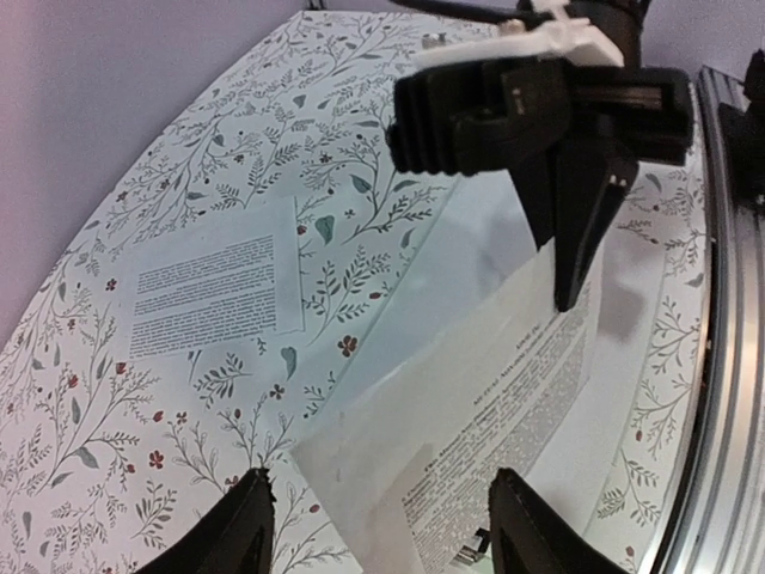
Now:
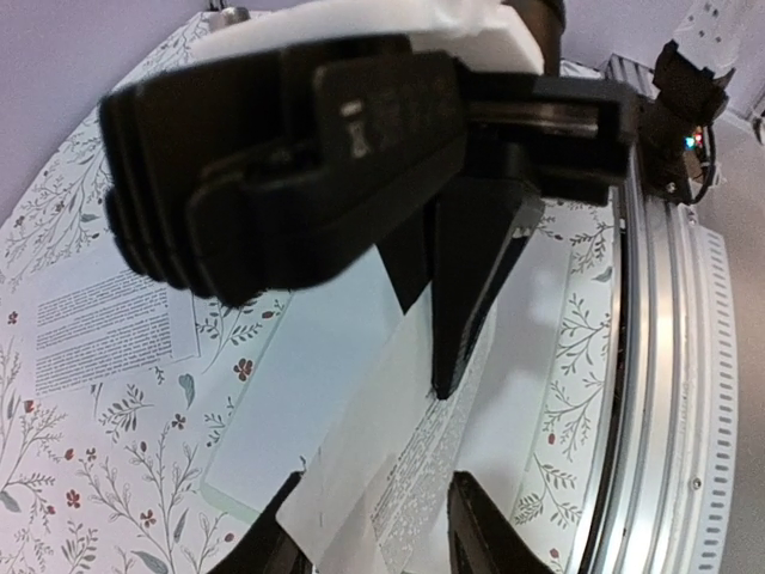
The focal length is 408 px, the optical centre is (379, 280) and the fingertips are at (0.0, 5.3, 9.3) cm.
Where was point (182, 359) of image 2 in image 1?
[285, 332]
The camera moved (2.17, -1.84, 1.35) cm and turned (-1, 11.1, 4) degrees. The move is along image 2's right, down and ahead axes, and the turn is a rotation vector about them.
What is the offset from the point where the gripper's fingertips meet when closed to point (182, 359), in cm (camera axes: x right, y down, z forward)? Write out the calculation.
Match in image 1: (285, 332)
Lens distortion: too large to triangulate
Depth ≈ 30.0 cm
Right of the camera ≈ -16.0 cm
Down from the camera ≈ 6.4 cm
Offset = (right, down, depth) − fingertips = (-16.0, 6.4, 30.0) − (0.0, 5.3, 9.3) = (-16.0, 1.1, 20.7) cm
Is that point where the fingertips would close? no
